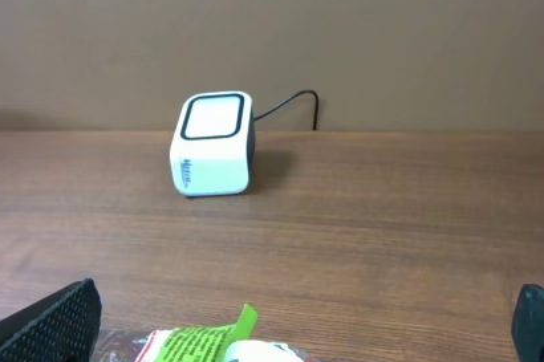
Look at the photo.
**Question:** What's the along-axis gap between the gripper tips and the green packet?
**Answer:** About 11.1 centimetres

**Question:** How big is the sideways gap from the hand to the green packet, and which way?
**Answer:** Left 7.8 centimetres

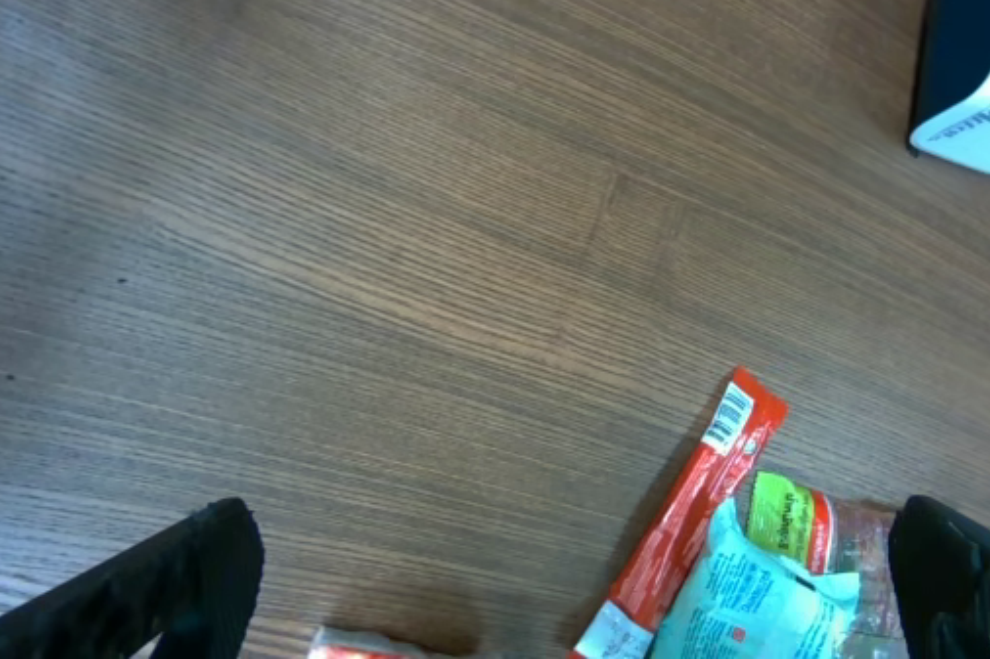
**Question:** What's the along-axis gap between the gripper tips and the packet @ (748, 417)?
**Answer:** About 18.2 centimetres

**Question:** How big is the sideways gap from the hand to the packet @ (748, 417), and which way?
**Answer:** Right 8.3 centimetres

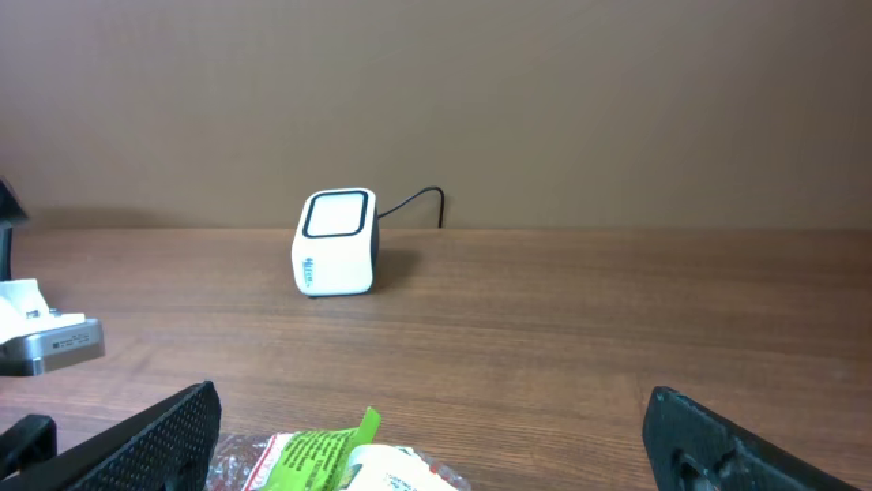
**Question:** What's the along-axis gap between the gripper tips and the green packet?
**Answer:** About 11.0 centimetres

**Question:** How big is the sideways gap from the hand to the green packet, and which way?
**Answer:** Left 7.7 centimetres

